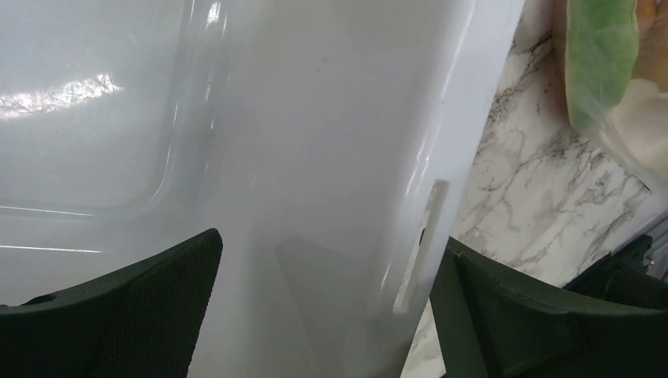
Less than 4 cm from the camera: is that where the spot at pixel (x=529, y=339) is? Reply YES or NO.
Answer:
NO.
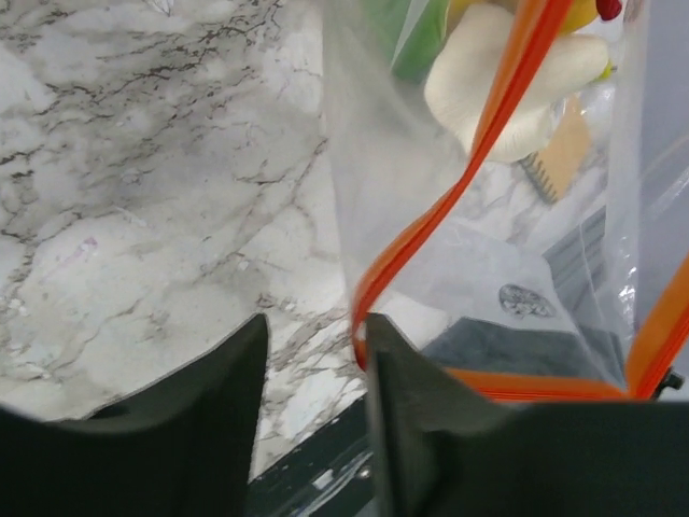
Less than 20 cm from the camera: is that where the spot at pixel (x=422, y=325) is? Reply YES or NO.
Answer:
NO.
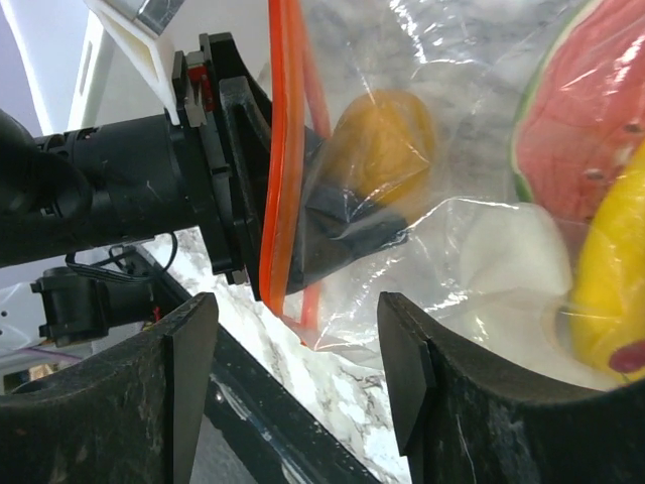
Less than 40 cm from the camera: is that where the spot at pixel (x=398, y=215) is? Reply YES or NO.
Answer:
YES.
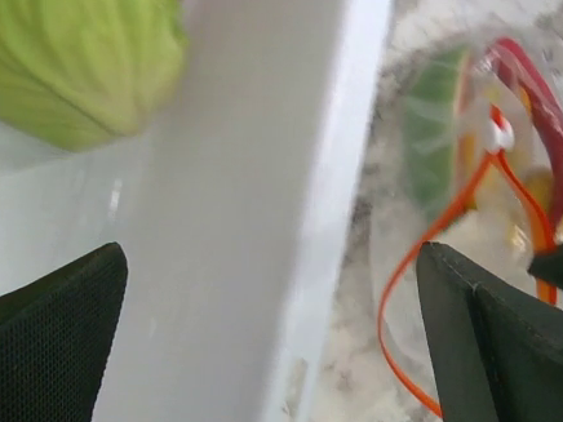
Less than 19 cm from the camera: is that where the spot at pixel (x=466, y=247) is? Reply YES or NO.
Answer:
NO.
